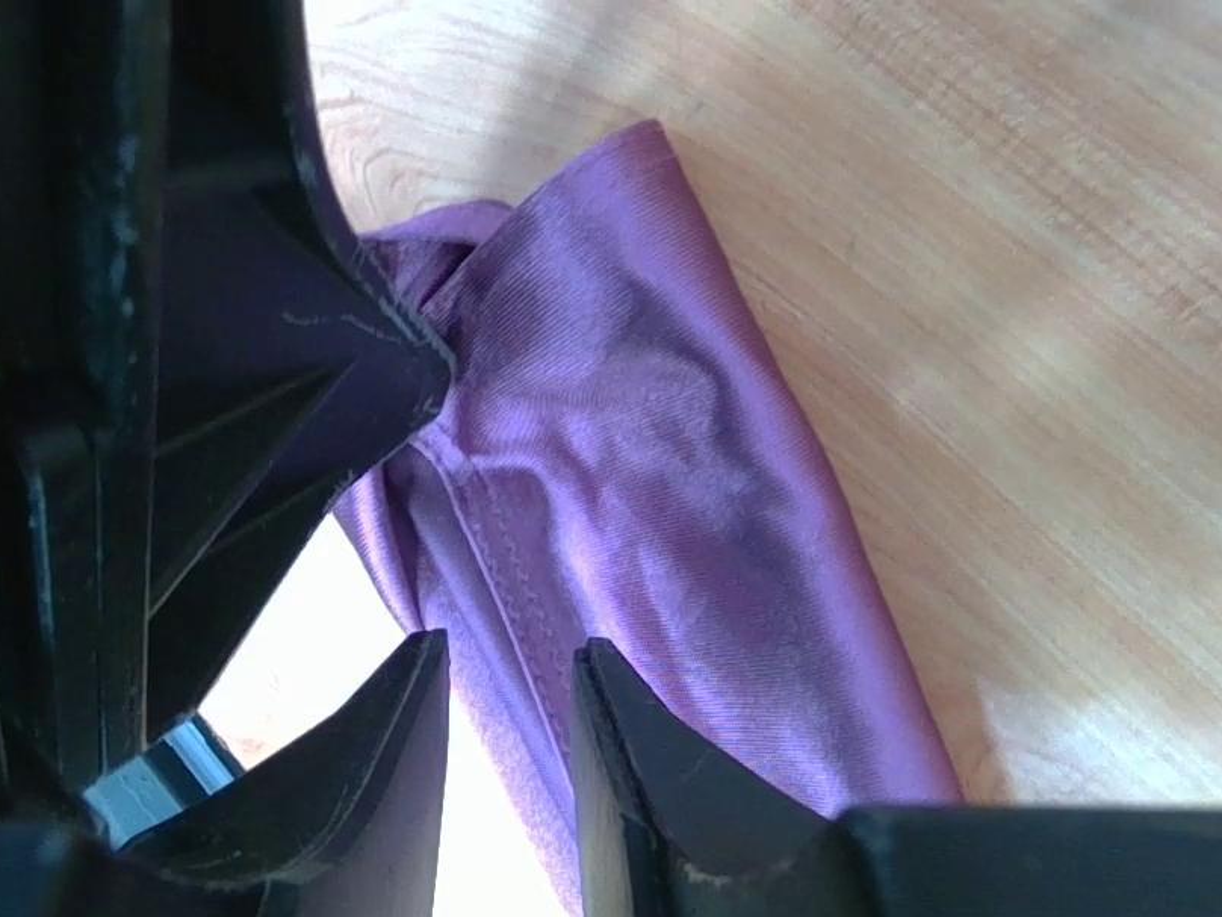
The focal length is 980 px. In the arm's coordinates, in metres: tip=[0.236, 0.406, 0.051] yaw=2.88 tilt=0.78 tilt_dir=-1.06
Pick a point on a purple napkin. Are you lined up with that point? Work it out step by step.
Purple napkin: at (613, 504)
Spot straight below the gripper: (584, 602)
Offset right in the image: about 0.006 m
Offset up in the image: about 0.019 m
Image right, in the arm's axes = (cos(yaw), sin(yaw)) = (cos(2.88), sin(2.88)) = (-0.966, 0.259)
Image up, in the arm's axes = (-sin(yaw), cos(yaw)) = (-0.259, -0.966)
Move = offset right * image right + offset up * image up = 0.006 * (-0.966, 0.259) + 0.019 * (-0.259, -0.966) = (-0.011, -0.017) m
Goal = tip + move = (0.236, 0.406) + (-0.011, -0.017) = (0.225, 0.389) m
Distance to move = sqrt((-0.011)^2 + (-0.017)^2) = 0.02025 m
Lined up (within 0.02 m)? 0.02025 >= 0.02, so no
